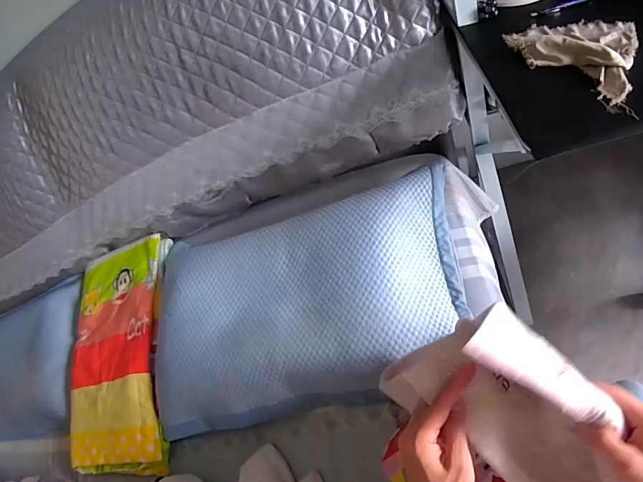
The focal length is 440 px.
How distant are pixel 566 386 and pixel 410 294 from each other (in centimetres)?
43.4

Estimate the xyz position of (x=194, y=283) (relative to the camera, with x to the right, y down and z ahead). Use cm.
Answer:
(-26.3, 8.2, 87.4)

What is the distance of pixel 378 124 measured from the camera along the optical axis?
0.848m

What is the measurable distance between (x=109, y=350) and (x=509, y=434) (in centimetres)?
92.8

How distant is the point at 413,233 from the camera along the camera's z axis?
31.22 inches

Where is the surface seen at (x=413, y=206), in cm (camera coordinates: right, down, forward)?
(17.3, -6.5, 81.5)

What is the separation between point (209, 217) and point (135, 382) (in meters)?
0.405

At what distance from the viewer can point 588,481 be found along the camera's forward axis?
35.2 centimetres

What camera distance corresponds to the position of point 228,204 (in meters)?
0.988

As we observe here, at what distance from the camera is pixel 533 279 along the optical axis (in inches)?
45.92

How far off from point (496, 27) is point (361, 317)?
1.780 feet

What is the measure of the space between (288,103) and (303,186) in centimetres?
21.5

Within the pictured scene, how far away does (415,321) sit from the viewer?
0.704 m

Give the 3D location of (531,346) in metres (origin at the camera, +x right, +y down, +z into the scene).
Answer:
(0.166, 0.087, 0.321)

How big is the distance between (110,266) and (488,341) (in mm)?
1028

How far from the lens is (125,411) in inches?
32.64

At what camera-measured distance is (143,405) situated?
83.6cm

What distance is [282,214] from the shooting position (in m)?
1.017
